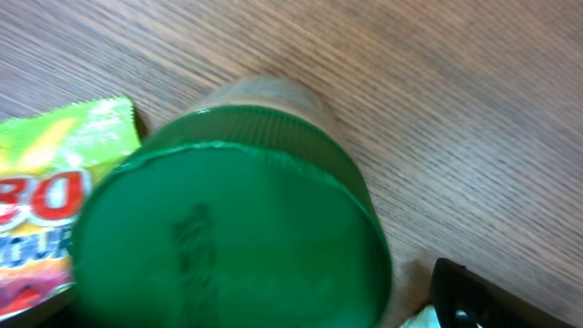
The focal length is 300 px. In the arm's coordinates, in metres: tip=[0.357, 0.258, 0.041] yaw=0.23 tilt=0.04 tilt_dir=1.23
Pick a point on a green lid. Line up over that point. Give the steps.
Green lid: pixel (230, 238)
Spot straight below the gripper: (286, 188)
Offset right in the image ≈ -0.011 m
Offset up in the image ≈ 0.035 m (as if seen from straight overhead; perspective puts the point's pixel below the landing spot)
Image right, in the arm's axes = (cos(yaw), sin(yaw)) = (cos(0.23), sin(0.23)) = (0.974, 0.228)
Image up, in the arm's axes = (-sin(yaw), cos(yaw)) = (-0.228, 0.974)
Move = offset right · image right + offset up · image up = -0.011 · (0.974, 0.228) + 0.035 · (-0.228, 0.974) = (-0.019, 0.032) m
Target = tip + move = (0.357, 0.258) + (-0.019, 0.032) = (0.338, 0.290) m
Length of the move = √((-0.019)² + 0.032²) = 0.037 m
Lined up already (within 0.02 m)? 0.037 ≥ 0.02, so no
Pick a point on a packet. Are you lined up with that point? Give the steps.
Packet: pixel (64, 147)
Spot straight below the gripper: (286, 188)
Offset right in the image ≈ -0.095 m
Offset up in the image ≈ 0.026 m
Image right, in the arm's axes = (cos(yaw), sin(yaw)) = (cos(0.23), sin(0.23)) = (0.974, 0.228)
Image up, in the arm's axes = (-sin(yaw), cos(yaw)) = (-0.228, 0.974)
Move = offset right · image right + offset up · image up = -0.095 · (0.974, 0.228) + 0.026 · (-0.228, 0.974) = (-0.098, 0.004) m
Target = tip + move = (0.357, 0.258) + (-0.098, 0.004) = (0.259, 0.262) m
Length of the move = √((-0.098)² + 0.004²) = 0.098 m
Lined up (within 0.02 m)? 0.098 ≥ 0.02, so no
